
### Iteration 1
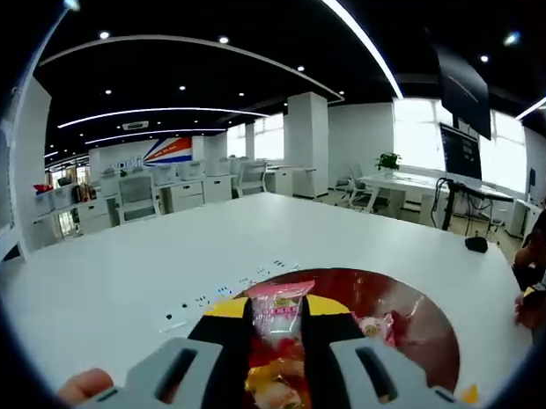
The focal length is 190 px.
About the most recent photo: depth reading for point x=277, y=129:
5.43 metres

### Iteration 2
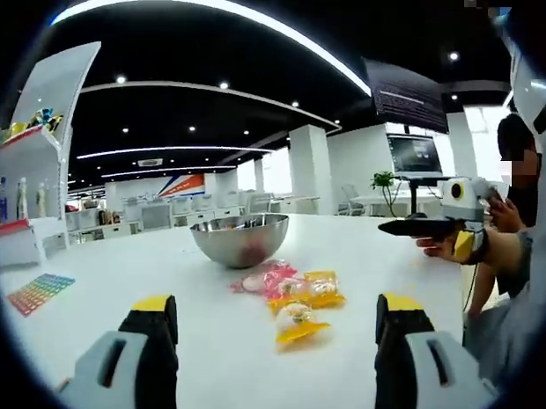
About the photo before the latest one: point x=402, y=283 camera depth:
0.14 metres
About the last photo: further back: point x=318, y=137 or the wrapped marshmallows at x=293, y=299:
point x=318, y=137
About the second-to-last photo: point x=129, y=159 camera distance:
5.57 metres
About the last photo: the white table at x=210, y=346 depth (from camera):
0.14 metres
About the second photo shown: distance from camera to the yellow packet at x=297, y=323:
0.15 metres
